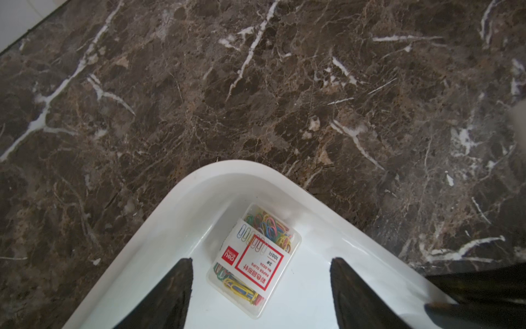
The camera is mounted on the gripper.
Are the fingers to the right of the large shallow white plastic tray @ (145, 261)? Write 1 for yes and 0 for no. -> 1
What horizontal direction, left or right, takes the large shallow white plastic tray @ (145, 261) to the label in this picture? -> Right
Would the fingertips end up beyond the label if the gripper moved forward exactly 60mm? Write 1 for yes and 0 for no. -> 1
